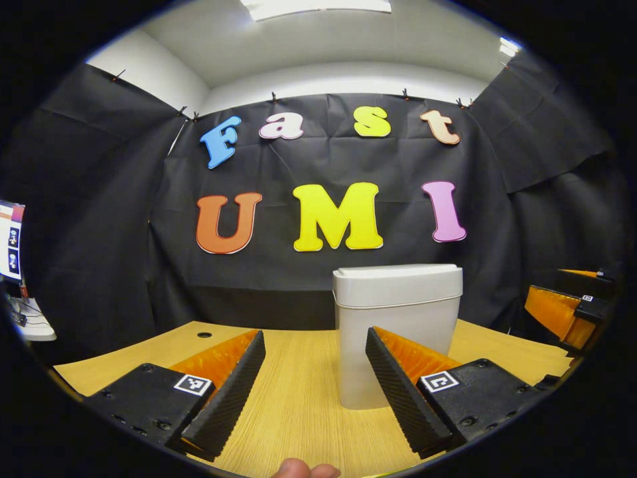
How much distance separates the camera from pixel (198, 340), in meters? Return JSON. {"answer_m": 0.511}
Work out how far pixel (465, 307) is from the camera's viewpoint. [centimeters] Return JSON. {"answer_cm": 68.7}
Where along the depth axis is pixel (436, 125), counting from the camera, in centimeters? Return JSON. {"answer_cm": 85.0}
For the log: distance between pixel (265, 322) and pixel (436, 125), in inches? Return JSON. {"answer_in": 52.7}
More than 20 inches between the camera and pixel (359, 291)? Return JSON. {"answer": false}
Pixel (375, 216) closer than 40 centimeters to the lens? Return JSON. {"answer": false}
